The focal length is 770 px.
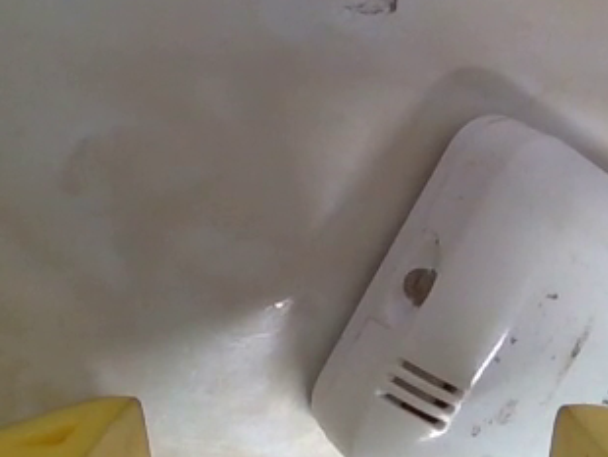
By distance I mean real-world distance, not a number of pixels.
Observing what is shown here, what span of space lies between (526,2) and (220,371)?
68mm

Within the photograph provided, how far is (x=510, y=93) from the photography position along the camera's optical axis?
11.3cm

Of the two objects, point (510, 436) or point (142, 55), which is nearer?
point (142, 55)

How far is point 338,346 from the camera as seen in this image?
114 mm

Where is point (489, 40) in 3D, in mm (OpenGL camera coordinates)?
(27, 27, -108)

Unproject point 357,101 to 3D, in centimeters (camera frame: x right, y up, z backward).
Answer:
(0.7, 1.7, -10.2)

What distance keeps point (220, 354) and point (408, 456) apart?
30 millimetres

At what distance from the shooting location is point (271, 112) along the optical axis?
9.8 cm

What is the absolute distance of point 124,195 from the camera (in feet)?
0.31

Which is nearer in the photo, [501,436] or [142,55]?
[142,55]

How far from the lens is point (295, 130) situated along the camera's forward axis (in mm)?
100

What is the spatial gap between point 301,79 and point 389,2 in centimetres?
1.6

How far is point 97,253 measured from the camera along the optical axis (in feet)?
0.31

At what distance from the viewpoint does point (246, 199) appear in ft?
0.33

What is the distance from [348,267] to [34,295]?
4.2cm

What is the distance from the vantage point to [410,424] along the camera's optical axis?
108mm

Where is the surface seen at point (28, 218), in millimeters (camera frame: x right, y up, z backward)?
(-31, 1, -90)

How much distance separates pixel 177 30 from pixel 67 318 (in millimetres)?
37

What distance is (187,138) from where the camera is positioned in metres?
0.09

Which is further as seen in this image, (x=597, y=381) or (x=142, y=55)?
(x=597, y=381)
